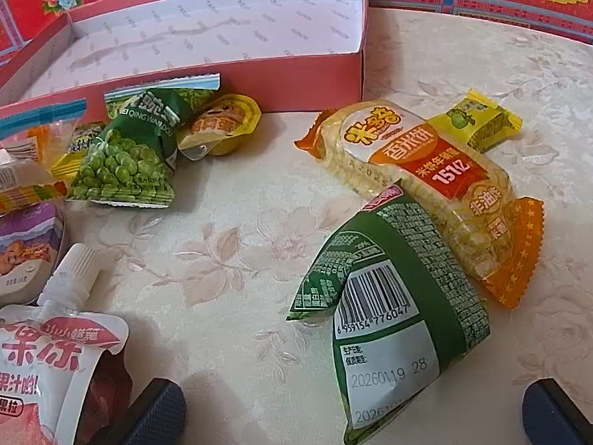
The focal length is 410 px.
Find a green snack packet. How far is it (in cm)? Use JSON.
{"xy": [408, 313], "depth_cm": 9.6}
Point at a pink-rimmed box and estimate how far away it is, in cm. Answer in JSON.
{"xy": [283, 35], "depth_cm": 23.8}
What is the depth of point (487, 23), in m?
0.264
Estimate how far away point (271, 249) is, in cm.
14.2
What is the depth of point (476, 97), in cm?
17.9
